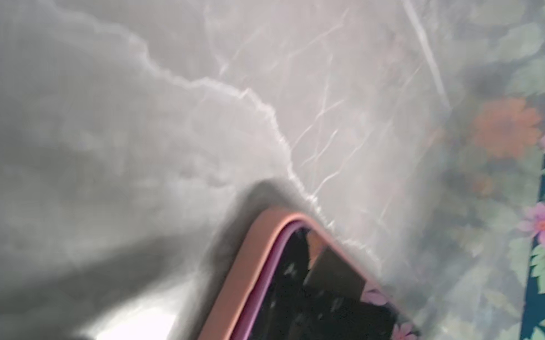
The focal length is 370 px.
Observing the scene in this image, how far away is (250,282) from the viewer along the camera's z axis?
11.3 centimetres

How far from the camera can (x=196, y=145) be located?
0.345 feet

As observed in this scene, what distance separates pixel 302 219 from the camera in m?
0.13

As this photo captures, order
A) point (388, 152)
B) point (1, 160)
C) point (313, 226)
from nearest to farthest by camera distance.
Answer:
point (1, 160) < point (313, 226) < point (388, 152)

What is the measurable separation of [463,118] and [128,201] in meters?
0.25

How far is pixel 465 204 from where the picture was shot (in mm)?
310

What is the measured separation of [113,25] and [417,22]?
0.17m

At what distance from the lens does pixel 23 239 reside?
2.90 inches

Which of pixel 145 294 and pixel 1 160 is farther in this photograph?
pixel 145 294

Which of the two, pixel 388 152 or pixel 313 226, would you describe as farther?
pixel 388 152

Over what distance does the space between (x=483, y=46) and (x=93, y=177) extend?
11.63 inches

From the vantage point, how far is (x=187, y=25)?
99 mm

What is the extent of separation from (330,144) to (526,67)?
347mm

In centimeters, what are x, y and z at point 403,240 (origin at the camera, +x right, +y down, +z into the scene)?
(7.5, 3.9, 22.6)

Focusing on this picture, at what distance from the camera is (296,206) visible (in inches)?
5.70

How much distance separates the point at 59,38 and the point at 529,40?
44.1 centimetres

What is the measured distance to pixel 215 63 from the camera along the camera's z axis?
10.7cm

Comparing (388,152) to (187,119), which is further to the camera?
(388,152)

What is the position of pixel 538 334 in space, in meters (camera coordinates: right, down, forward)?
(0.412, 0.244, 0.625)

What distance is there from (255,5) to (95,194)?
7.2 centimetres

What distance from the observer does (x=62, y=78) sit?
0.08m

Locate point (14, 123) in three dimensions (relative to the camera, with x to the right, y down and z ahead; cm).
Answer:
(-5.3, -0.9, 7.1)

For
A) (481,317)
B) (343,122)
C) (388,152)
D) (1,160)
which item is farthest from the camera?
(481,317)
